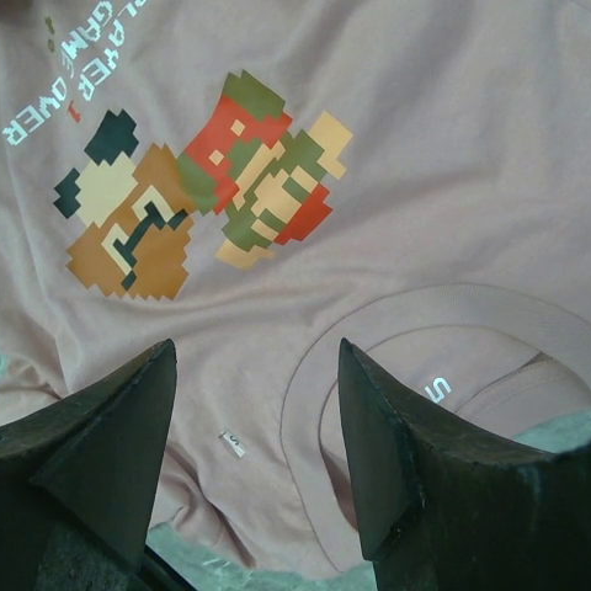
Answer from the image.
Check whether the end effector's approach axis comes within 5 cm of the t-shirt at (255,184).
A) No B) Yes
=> B
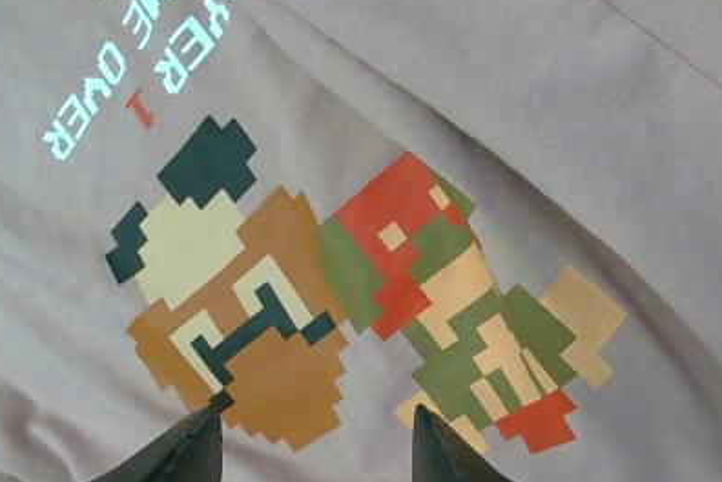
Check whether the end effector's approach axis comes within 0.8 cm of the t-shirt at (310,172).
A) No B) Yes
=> A
